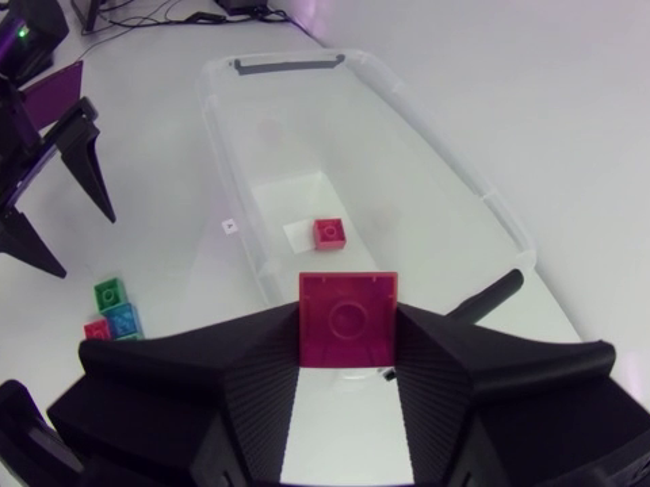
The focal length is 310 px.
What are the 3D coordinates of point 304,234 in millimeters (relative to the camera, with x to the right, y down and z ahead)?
(-25, -10, 368)

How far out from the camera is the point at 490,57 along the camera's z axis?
13.61 inches

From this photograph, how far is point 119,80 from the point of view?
0.45 m

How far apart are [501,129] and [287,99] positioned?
1.063ft

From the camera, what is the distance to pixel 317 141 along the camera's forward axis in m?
0.38

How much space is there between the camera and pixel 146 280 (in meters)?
0.30

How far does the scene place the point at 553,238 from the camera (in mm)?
388

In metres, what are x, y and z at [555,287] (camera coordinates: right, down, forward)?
(0.382, 0.080, 0.406)

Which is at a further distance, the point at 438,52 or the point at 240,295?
the point at 438,52

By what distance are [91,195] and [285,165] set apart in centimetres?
25.2

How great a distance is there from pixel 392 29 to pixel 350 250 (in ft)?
1.42

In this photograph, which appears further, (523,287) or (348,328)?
(523,287)

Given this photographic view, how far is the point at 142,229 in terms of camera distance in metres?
0.33

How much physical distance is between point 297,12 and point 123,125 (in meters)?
0.56

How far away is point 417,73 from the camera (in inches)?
18.72

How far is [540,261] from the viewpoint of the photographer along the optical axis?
421mm

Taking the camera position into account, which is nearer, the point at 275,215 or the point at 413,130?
the point at 413,130
